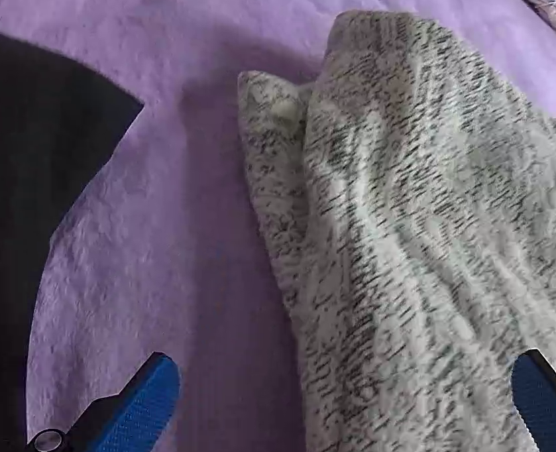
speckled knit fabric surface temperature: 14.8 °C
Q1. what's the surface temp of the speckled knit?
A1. 14.8 °C

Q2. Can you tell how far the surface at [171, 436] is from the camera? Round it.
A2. Roughly 15cm.

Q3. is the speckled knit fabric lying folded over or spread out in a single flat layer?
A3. folded over

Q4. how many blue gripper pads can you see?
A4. two

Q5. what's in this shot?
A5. A speckled grey-and-white knit fabric item lies on a purple cloth, with a black item at the left and blue-padded gripper fingertips at the bottom corners.

